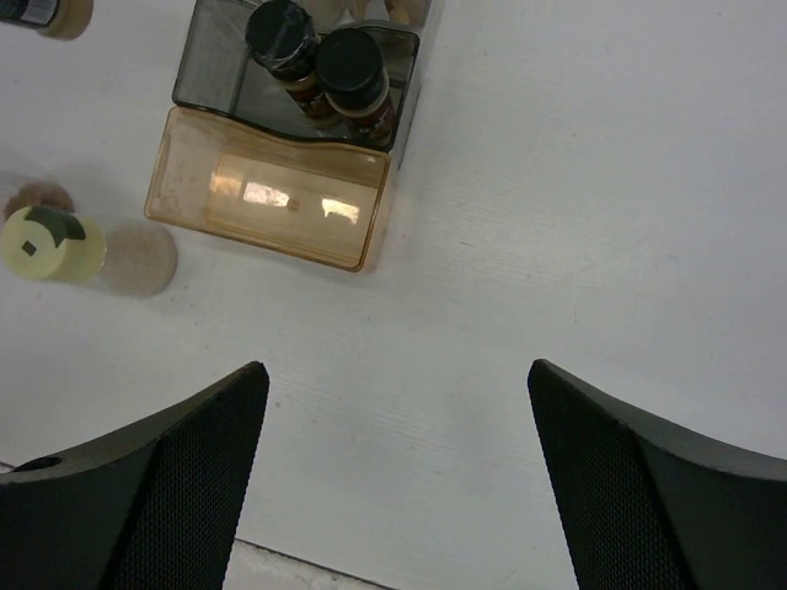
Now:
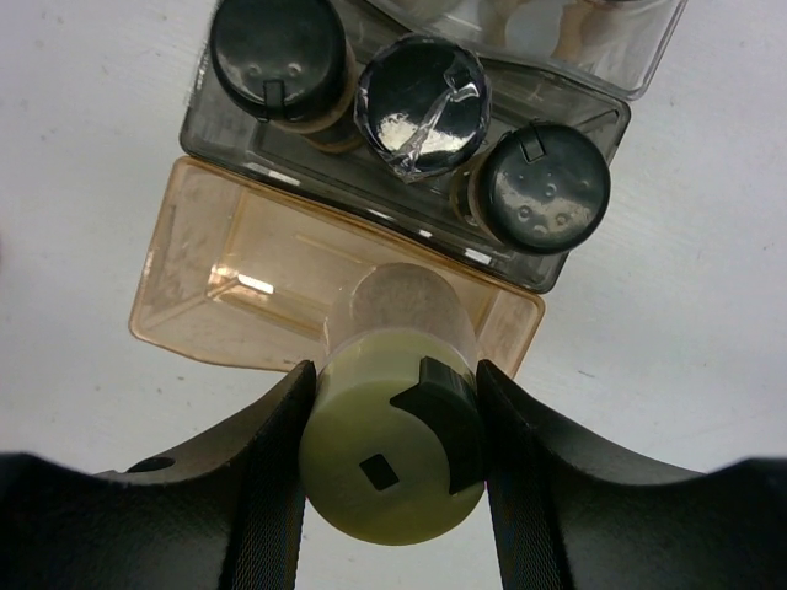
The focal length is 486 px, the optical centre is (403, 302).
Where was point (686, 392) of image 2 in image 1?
[544, 248]
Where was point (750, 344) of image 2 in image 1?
[583, 205]
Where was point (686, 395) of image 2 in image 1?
[545, 250]
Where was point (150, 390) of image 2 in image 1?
[164, 298]
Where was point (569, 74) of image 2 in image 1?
[379, 24]
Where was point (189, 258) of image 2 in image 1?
[183, 182]
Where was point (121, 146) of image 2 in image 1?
[148, 138]
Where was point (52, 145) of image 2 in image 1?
[108, 145]
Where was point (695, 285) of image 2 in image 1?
[530, 168]
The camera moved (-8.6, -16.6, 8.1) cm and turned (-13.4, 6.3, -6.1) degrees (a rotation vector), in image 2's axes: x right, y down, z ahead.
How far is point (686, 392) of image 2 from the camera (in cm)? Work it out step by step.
Same point in image 1: (544, 248)
Lens distortion: small
Corrected for the turn = (544, 248) rotated by (13.4, -6.3, 6.1) degrees = (504, 144)
Parallax in y = 144 − 392 = -248 px
Pixels from centre = 144 − 302 = -158 px
Depth = (focal length × move down − pixels from centre × move ahead) ÷ parallax = (486 × (-16.6) − (-158) × 8.1) ÷ (-248) = (-8067.6 − (-1279.8)) ÷ (-248) = -6787.8 ÷ (-248) = 27.4 cm
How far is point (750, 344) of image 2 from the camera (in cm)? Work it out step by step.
Same point in image 1: (583, 205)
Lens distortion: small
Corrected for the turn = (583, 205) rotated by (13.4, -6.3, 6.1) degrees = (551, 103)
Parallax in y = 103 − 344 = -241 px
Pixels from centre = 103 − 302 = -199 px
Depth = (focal length × move down − pixels from centre × move ahead) ÷ parallax = (486 × (-16.6) − (-199) × 8.1) ÷ (-241) = (-8067.6 − (-1611.9)) ÷ (-241) = -6455.7 ÷ (-241) = 26.8 cm
